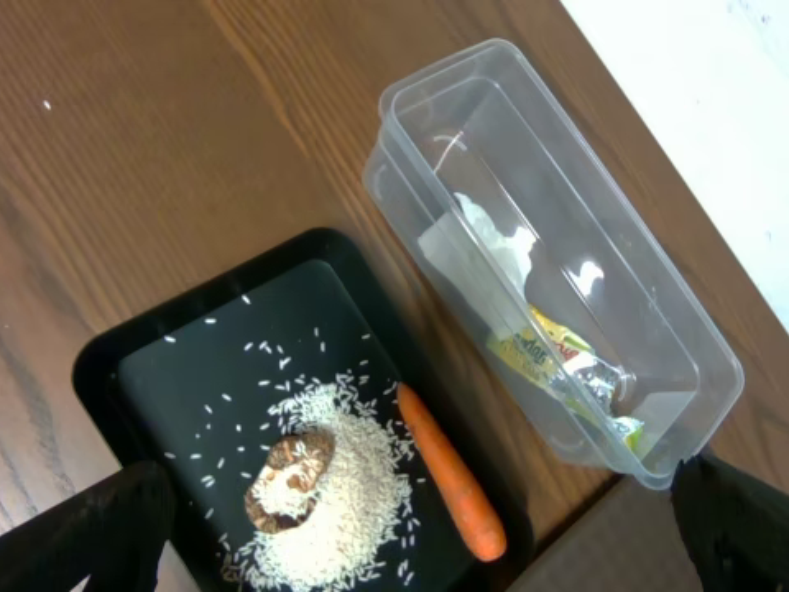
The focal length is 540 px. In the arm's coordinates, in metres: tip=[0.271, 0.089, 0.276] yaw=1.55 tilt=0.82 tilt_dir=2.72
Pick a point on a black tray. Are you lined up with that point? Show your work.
Black tray: pixel (148, 379)
Going straight down, the gripper lands at: (250, 459)
Gap right in the image ~ -0.068 m
Gap up in the image ~ 0.049 m
Image right, in the arm's axes = (cos(yaw), sin(yaw)) = (cos(1.55), sin(1.55)) = (0.021, 1.000)
Image up, in the arm's axes = (-sin(yaw), cos(yaw)) = (-1.000, 0.021)
Move = gap right * image right + gap up * image up = -0.068 * (0.021, 1.000) + 0.049 * (-1.000, 0.021) = (-0.050, -0.067) m
Target = tip + move = (0.271, 0.089) + (-0.050, -0.067) = (0.221, 0.022) m
Distance to move = sqrt((-0.050)**2 + (-0.067)**2) = 0.084 m
Lined up (within 0.02 m)? 0.084 >= 0.02, so no
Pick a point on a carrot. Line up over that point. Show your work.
Carrot: pixel (474, 515)
Going straight down, the gripper lands at: (250, 459)
Gap right in the image ~ 0.148 m
Gap up in the image ~ -0.036 m
Image right, in the arm's axes = (cos(yaw), sin(yaw)) = (cos(1.55), sin(1.55)) = (0.021, 1.000)
Image up, in the arm's axes = (-sin(yaw), cos(yaw)) = (-1.000, 0.021)
Move = gap right * image right + gap up * image up = 0.148 * (0.021, 1.000) + (-0.036) * (-1.000, 0.021) = (0.039, 0.147) m
Target = tip + move = (0.271, 0.089) + (0.039, 0.147) = (0.310, 0.236) m
Distance to move = sqrt(0.039**2 + 0.147**2) = 0.152 m
Lined up before moving (within 0.02 m)? 0.152 >= 0.02, so no
